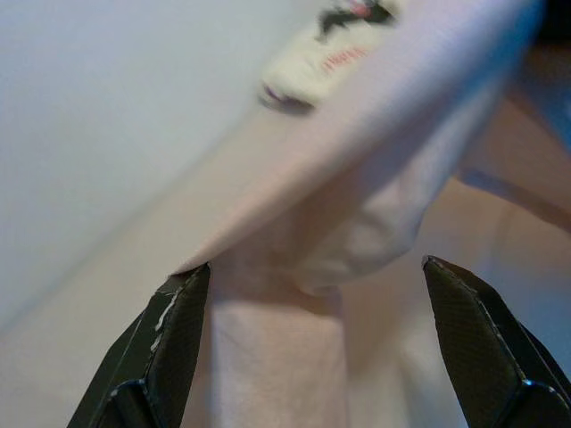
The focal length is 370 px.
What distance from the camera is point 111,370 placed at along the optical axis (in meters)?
0.070

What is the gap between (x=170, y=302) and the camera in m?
0.085

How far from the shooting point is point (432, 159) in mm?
94

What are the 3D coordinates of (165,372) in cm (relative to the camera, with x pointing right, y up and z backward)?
(-2.6, -3.3, -7.6)

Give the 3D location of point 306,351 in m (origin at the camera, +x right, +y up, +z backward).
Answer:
(0.006, -0.049, -0.128)

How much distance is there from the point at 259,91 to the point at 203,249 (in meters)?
0.891

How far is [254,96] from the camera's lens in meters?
0.936

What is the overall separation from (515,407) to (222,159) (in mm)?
831

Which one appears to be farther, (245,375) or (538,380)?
(245,375)

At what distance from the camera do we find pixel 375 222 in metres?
0.102

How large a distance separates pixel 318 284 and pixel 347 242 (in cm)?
1.9

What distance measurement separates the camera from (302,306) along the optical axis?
0.129 meters

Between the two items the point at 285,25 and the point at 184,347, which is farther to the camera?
the point at 285,25

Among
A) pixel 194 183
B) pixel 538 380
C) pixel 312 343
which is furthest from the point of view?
pixel 194 183

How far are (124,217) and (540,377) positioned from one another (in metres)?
0.872

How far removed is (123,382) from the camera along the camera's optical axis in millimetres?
67

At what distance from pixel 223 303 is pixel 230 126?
0.852 m

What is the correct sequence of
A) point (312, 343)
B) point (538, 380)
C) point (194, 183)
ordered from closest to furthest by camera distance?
point (538, 380) → point (312, 343) → point (194, 183)

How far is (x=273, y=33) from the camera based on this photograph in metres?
0.909

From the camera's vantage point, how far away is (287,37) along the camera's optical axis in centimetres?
93.8

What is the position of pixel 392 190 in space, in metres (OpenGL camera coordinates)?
(0.028, 0.006, -0.098)

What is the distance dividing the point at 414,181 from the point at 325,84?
2.397 feet

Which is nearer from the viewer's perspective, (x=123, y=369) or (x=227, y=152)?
(x=123, y=369)
